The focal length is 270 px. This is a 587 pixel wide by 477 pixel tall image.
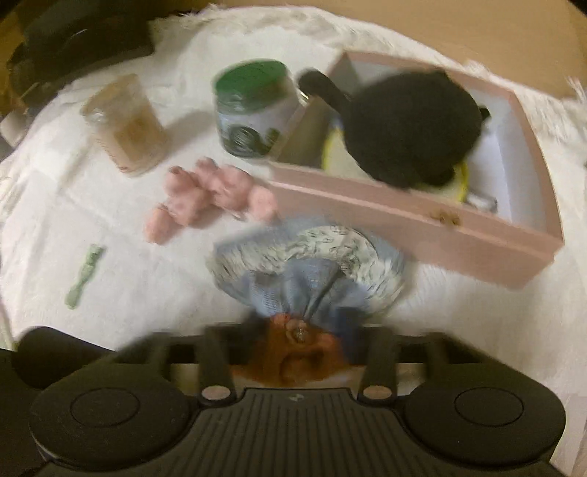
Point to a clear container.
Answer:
(124, 125)

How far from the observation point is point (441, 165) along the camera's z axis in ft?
0.421

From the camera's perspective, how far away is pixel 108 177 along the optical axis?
0.278m

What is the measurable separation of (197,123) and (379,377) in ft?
1.111

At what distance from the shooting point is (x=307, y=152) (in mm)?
189

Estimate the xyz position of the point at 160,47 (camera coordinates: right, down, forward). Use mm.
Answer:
(-232, -329, 325)

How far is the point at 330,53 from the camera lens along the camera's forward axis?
267 mm

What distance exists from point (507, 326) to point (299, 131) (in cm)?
20.3

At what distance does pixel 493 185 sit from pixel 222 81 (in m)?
0.264

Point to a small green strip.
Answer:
[84, 275]

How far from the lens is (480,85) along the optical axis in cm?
20.2

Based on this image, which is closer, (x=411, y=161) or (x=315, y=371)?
(x=315, y=371)

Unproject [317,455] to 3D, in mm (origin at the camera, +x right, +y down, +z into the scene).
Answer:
(3, 38, 38)

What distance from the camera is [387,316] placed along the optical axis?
0.166m

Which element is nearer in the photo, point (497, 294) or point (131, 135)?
point (497, 294)

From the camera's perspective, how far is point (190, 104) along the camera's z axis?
333 millimetres

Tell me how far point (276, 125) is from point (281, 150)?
0.205ft

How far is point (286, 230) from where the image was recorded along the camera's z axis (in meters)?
0.150

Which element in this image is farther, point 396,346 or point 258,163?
point 258,163
